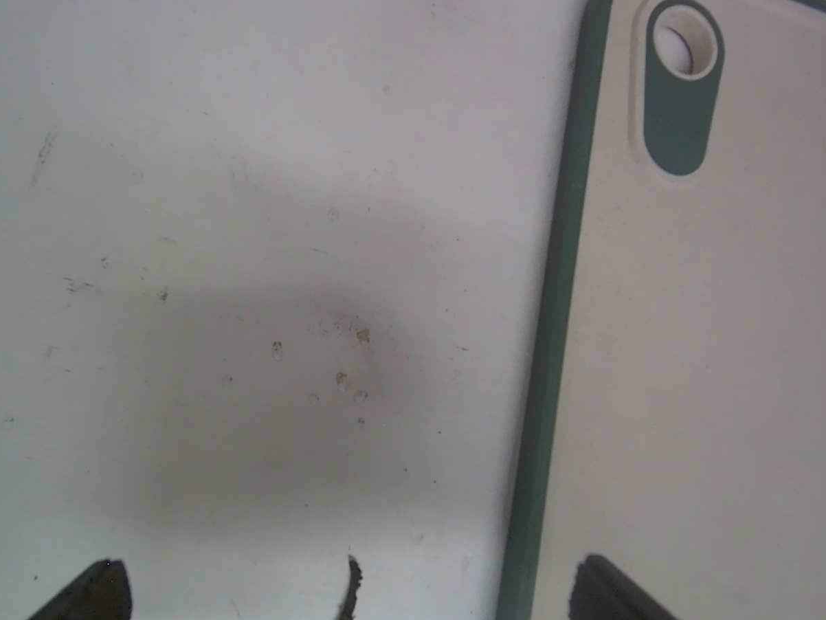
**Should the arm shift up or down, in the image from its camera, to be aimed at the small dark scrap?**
Nudge it down.

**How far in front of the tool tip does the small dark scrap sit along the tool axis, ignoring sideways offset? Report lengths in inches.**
That'd be 0.9 inches.

